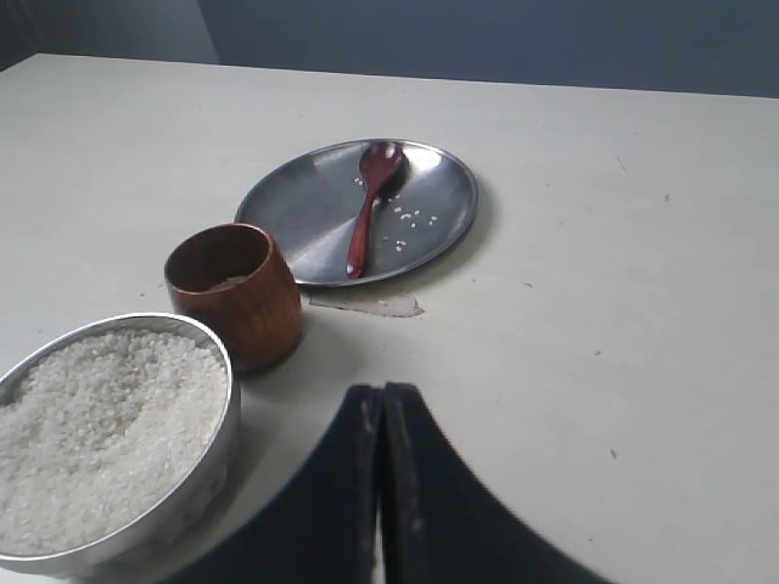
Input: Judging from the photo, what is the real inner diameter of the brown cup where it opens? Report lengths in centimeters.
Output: 6.2 cm
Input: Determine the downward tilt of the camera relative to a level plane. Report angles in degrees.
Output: 43°
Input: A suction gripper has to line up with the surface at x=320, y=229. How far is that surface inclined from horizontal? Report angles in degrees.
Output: 3°
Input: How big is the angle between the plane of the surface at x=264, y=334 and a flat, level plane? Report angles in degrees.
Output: 89°
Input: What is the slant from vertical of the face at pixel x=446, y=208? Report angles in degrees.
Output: 73°
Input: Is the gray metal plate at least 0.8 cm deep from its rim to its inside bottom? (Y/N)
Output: Y
